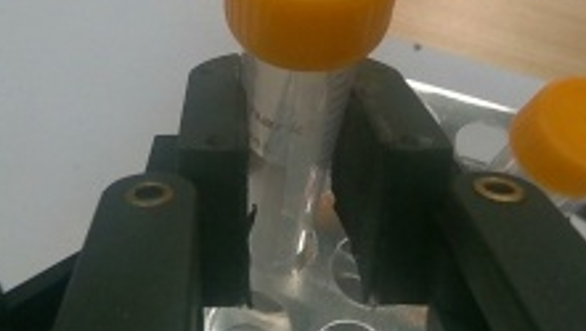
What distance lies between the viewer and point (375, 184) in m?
0.08

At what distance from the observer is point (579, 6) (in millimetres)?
342

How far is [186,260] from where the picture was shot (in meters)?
0.06

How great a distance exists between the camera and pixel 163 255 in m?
0.06

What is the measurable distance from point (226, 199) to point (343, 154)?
0.02 meters

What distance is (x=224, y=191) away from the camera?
78 millimetres

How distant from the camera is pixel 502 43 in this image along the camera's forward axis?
319 millimetres

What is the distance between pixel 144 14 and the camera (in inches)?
10.98

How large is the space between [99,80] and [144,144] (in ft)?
0.14

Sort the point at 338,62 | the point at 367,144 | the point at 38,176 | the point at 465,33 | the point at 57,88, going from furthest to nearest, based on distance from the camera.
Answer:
the point at 465,33, the point at 57,88, the point at 38,176, the point at 367,144, the point at 338,62

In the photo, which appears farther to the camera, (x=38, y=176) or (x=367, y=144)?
(x=38, y=176)

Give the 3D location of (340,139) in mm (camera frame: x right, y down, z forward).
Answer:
(8, -4, 94)

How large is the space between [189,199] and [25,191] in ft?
0.59

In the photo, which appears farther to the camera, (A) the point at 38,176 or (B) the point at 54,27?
(B) the point at 54,27

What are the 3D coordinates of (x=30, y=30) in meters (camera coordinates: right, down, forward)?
(-0.128, -0.065, 0.267)

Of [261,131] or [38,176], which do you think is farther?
[38,176]

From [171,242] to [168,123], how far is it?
18.9cm

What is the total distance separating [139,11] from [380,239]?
23.3cm

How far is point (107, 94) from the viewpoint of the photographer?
25.2 cm

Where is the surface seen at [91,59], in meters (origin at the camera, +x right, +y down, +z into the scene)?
(-0.095, -0.050, 0.261)

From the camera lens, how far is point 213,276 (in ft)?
0.27

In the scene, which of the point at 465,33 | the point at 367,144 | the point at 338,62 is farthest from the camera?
the point at 465,33

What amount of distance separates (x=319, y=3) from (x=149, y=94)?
0.697 feet
